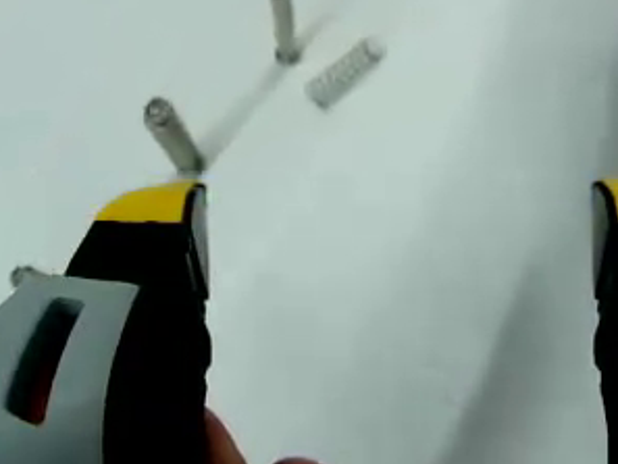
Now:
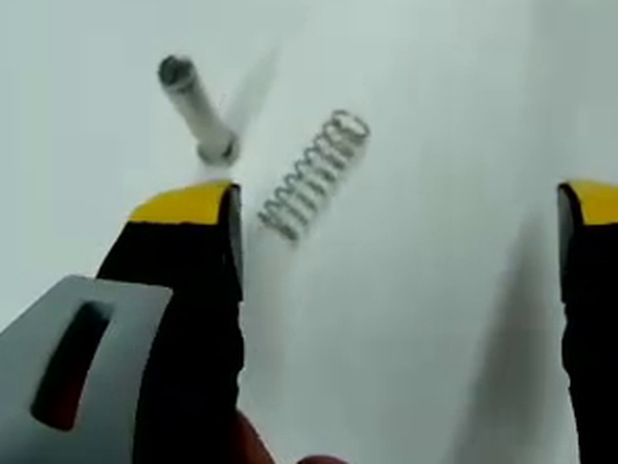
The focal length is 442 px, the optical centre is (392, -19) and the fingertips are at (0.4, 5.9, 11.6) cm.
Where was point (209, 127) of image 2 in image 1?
[288, 37]
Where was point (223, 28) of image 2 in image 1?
out of view
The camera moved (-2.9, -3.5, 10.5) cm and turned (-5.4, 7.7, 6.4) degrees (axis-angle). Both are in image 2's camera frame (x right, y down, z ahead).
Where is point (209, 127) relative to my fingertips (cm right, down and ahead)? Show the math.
Match in image 1: (288, 37)
Lens distortion: too large to triangulate
Estimated depth ~ 12.7 cm
Right of the camera ~ -5.8 cm
Down from the camera ~ 4.7 cm
From the fingertips = (right, down, depth) - fingertips = (-5.8, 4.7, 12.7) - (0.4, 5.9, 11.6) = (-6.2, -1.2, 1.1) cm
Would the fingertips close on that exact spot? no
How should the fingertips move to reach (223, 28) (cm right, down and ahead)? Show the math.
Match in image 1: out of view, so can't triangulate
Estimated depth ~ 18.9 cm
Right of the camera ~ -7.6 cm
Down from the camera ~ 2.1 cm
From the fingertips = (right, down, depth) - fingertips = (-7.6, 2.1, 18.9) - (0.4, 5.9, 11.6) = (-8.0, -3.8, 7.3) cm
Would the fingertips close on that exact spot? no
